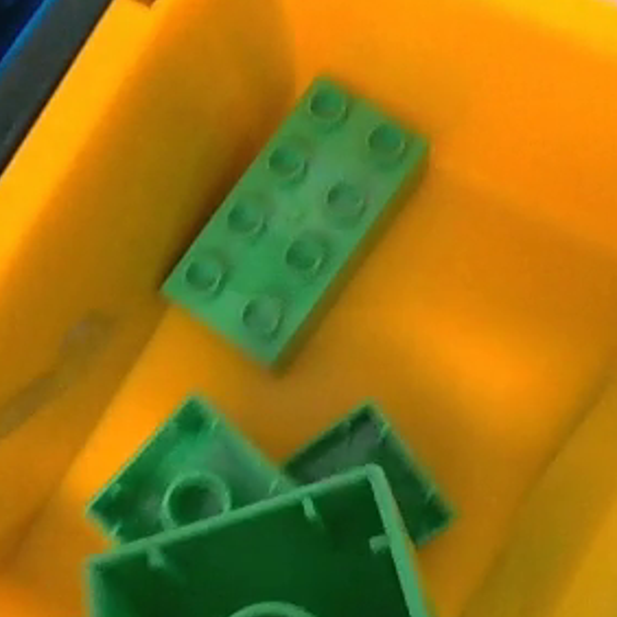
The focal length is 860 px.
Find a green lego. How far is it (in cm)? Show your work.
Pixel: (292, 228)
Edge pixels: (219, 331), (376, 109)
Apparent size = sqrt((376 - 219)**2 + (331 - 109)**2) = 272 px
Real size ~ 6.1 cm
Depth = focal length * real size / apparent size = 860 * 6.1 / 272 = 19.3 cm
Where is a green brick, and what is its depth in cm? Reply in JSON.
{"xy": [195, 473], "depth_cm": 16.3}
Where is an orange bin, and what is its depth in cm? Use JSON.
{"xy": [569, 311], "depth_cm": 20.3}
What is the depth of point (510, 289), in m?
0.21
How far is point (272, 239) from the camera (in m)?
0.19
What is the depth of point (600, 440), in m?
0.16
